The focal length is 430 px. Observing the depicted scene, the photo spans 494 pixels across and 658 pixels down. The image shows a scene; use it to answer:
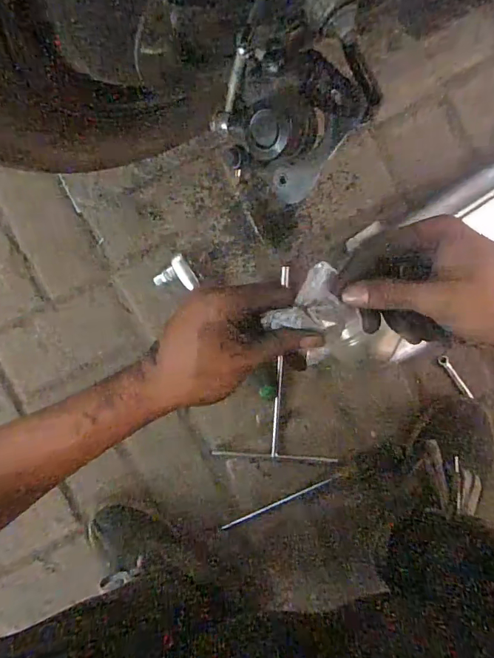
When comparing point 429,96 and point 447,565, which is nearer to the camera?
point 447,565

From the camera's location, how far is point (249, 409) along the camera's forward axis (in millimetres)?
654

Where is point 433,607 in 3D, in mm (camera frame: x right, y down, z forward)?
(231, 345, 537)

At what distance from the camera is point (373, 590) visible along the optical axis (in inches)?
22.71

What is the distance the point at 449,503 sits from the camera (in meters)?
0.548

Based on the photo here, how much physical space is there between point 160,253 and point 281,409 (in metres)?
0.294

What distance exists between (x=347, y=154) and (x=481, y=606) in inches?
23.40

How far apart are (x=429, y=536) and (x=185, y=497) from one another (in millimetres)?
340

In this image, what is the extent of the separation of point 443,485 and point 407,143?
0.462 meters

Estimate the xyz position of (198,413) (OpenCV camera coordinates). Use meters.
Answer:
(-0.074, 0.129, 0.660)

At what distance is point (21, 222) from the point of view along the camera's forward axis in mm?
630

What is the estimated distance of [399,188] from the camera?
60.9 centimetres

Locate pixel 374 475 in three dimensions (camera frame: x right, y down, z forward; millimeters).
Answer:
(181, 207, 616)

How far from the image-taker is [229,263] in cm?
63.3

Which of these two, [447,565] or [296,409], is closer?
[447,565]

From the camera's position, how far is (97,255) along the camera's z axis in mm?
635

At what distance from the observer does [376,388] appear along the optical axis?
628 mm

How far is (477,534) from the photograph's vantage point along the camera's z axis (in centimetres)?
53.0

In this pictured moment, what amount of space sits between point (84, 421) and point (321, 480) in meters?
0.432

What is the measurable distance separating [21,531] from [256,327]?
1.850ft

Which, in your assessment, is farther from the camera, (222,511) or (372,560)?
(222,511)
